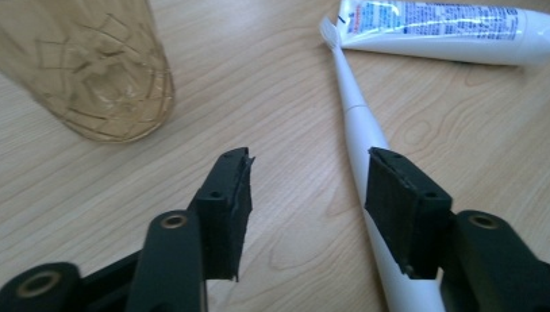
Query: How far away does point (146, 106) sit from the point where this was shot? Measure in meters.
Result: 0.169 meters
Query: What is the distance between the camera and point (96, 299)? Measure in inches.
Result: 2.5 inches
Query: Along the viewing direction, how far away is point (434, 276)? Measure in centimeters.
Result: 7.7 centimeters
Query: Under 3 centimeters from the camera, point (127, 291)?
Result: no
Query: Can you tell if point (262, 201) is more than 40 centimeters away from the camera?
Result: no
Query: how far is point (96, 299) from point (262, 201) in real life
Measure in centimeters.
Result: 11.3 centimeters
